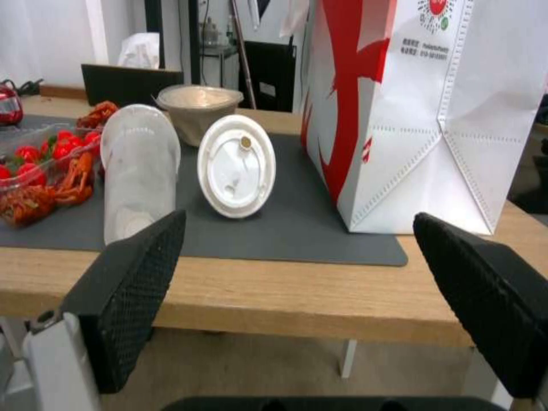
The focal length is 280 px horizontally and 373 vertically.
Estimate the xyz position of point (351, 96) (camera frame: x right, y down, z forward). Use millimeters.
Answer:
(84, -91, 302)

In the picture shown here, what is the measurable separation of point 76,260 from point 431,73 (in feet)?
1.20

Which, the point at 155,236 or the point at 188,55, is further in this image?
the point at 188,55

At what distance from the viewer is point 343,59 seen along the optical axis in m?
0.31

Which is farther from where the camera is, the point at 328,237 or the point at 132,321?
the point at 328,237

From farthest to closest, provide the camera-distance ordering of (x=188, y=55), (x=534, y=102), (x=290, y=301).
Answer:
1. (x=188, y=55)
2. (x=534, y=102)
3. (x=290, y=301)

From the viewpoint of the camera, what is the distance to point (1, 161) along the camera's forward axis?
34.7 centimetres

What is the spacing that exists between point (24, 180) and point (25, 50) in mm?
720

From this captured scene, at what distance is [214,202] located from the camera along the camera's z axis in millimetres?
311

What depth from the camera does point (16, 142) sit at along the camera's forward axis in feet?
1.25

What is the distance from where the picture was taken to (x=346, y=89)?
311mm

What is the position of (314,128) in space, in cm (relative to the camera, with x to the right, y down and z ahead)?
(6.1, -8.9, 41.9)

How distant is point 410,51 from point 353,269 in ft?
0.55

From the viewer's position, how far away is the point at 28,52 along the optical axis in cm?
77.8

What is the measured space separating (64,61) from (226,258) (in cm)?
79.2

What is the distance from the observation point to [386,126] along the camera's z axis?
28.2 centimetres

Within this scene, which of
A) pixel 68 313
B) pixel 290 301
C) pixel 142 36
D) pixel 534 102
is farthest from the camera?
pixel 142 36

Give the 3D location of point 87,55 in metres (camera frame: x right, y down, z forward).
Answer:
(-0.515, -0.311, 0.749)

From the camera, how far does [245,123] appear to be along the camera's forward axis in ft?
1.00

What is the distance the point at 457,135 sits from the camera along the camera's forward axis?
11.67 inches

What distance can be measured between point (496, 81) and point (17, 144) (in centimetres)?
59.3

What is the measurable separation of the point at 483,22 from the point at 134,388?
1.26 m

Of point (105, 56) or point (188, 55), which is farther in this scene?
point (188, 55)
